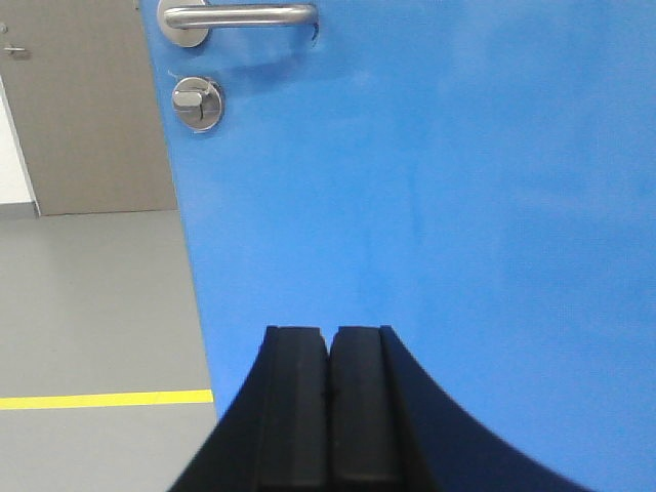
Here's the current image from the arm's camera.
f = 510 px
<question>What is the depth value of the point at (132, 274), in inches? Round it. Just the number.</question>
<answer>94</answer>
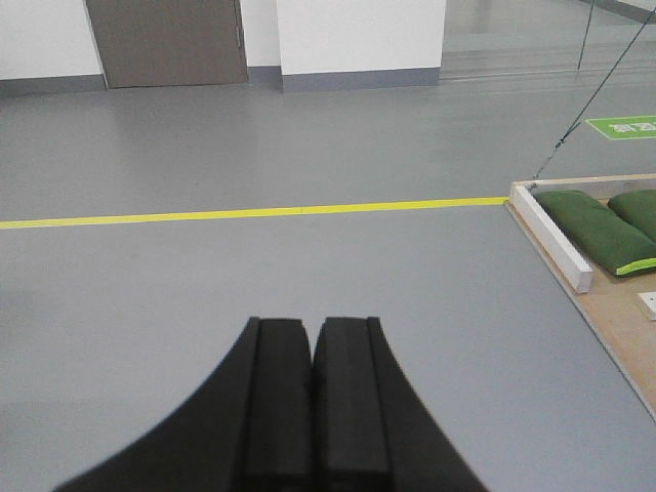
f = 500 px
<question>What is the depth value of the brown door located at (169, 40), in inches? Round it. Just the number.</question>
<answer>126</answer>
